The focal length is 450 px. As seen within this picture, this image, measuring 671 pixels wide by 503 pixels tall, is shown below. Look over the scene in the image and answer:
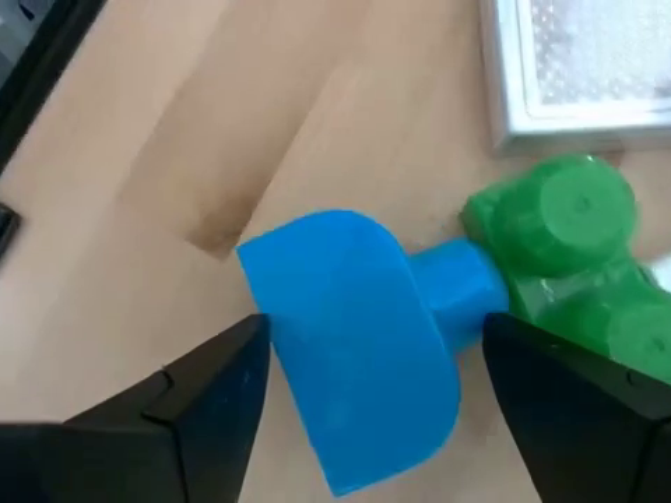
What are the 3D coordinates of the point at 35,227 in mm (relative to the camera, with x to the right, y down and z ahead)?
(-103, -8, 153)

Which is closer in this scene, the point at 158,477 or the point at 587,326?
the point at 158,477

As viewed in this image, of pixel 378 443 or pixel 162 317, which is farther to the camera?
pixel 162 317

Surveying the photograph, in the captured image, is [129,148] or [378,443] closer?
[378,443]

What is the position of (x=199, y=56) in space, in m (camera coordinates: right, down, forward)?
(-0.047, -0.067, 0.155)

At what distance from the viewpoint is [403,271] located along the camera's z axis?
105mm

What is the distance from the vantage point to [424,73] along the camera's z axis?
5.71 inches

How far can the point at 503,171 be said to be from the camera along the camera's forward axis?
5.41 inches

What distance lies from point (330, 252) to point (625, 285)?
0.066 metres

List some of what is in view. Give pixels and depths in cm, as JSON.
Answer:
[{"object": "green block", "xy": [583, 266], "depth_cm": 10.1}, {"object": "blue toy", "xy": [364, 336], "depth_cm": 10.5}]

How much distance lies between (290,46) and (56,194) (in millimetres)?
95

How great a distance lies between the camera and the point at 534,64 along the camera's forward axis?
0.402 ft

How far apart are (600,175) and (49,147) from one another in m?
0.170

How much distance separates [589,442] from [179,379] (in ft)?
0.209

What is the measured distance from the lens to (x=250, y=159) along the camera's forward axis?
14.7 centimetres

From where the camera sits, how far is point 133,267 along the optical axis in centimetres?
14.6

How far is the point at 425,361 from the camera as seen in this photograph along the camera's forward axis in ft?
0.336

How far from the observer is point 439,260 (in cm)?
11.3
